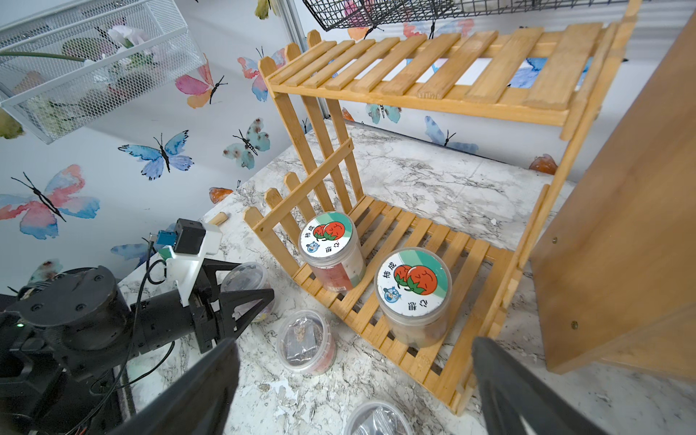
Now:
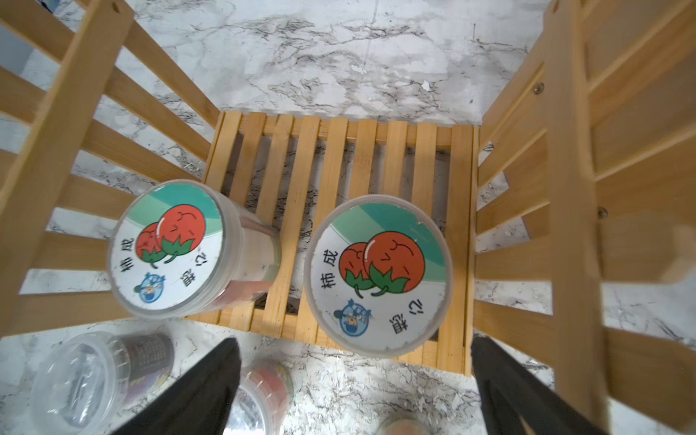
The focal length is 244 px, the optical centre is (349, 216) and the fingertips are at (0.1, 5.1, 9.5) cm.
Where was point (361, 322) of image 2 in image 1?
[394, 298]
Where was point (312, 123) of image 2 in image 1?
[410, 216]
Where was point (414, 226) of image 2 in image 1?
[438, 269]
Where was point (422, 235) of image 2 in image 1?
[440, 274]
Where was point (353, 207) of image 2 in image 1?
[411, 250]
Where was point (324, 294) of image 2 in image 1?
[382, 279]
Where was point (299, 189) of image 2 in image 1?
[387, 248]
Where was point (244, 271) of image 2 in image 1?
[347, 264]
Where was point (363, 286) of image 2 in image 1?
[402, 283]
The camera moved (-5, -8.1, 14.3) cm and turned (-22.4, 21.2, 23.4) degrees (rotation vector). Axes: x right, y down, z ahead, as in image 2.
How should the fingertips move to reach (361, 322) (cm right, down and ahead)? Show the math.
In image 1: (394, 298)
Lens distortion: small
Corrected for the turn = (394, 298) rotated by (22.4, -21.2, -23.4) degrees = (312, 196)
Disparity in y = 196 - 322 = -126 px
Pixels from centre = 196 - 216 = -20 px
Depth = (focal length * move down - pixels from centre * move ahead) / disparity = (244 * (-8.1) - (-20) * 14.3) / (-126) = (-1976.4 - (-286)) / (-126) = -1690.4 / (-126) = 13.4 cm
Right of the camera: about 0.7 cm
Down from the camera: about 5.4 cm
From the fingertips = (right, down, depth) - fingertips = (0.7, 5.4, 13.4) - (0.1, 5.1, 9.5) = (0.6, 0.3, 3.9) cm
Between the fingers? no
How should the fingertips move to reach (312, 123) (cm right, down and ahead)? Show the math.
In image 1: (410, 216)
Lens distortion: small
Corrected for the turn = (410, 216) rotated by (22.4, -21.2, -23.4) degrees = (295, 110)
Disparity in x = 295 - 312 = -17 px
Pixels from centre = 295 - 349 = -54 px
Depth = (focal length * move right - pixels from centre * move ahead) / disparity = (244 * (-5) - (-54) * 14.3) / (-17) = (-1220 - (-772.2)) / (-17) = -447.8 / (-17) = 26.3 cm
Right of the camera: about -4.0 cm
Down from the camera: about -9.4 cm
From the fingertips = (right, down, depth) - fingertips = (-4.0, -9.4, 26.3) - (0.1, 5.1, 9.5) = (-4.1, -14.5, 16.8) cm
Between the fingers? no
